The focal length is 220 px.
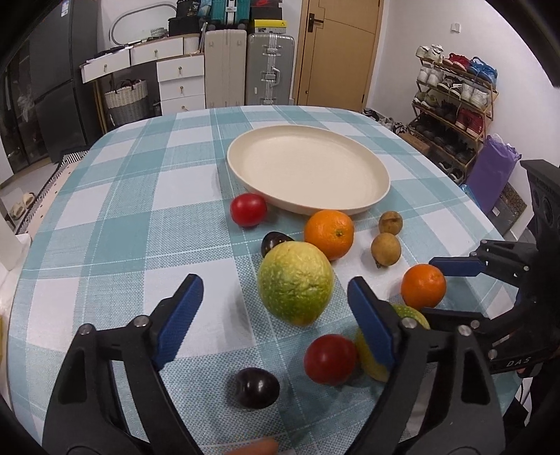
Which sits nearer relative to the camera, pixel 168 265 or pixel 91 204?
pixel 168 265

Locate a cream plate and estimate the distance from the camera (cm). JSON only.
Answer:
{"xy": [308, 172], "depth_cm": 25.9}

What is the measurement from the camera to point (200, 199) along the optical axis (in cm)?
21.5

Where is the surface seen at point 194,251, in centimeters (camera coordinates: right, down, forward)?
(-6.6, 2.7, 16.8)

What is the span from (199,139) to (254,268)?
25.2 cm

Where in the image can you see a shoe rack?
[455,105]

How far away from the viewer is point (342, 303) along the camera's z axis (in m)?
0.145

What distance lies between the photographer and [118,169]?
0.826 ft

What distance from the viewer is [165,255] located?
6.39 inches

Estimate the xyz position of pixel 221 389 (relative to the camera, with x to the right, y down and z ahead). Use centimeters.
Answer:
(-3.1, 10.2, 9.7)

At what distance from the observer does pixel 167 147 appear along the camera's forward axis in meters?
0.298

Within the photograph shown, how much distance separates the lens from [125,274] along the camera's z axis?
0.469 feet

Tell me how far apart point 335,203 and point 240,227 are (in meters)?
0.103

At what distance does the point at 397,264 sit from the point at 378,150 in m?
0.257

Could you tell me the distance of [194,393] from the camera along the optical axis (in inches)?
3.60

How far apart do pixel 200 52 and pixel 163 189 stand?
149.5cm

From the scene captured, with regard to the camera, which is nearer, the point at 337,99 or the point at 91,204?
the point at 91,204

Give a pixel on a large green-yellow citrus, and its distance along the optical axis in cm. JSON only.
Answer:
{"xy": [296, 284], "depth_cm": 10.8}

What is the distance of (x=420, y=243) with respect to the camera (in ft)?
0.632
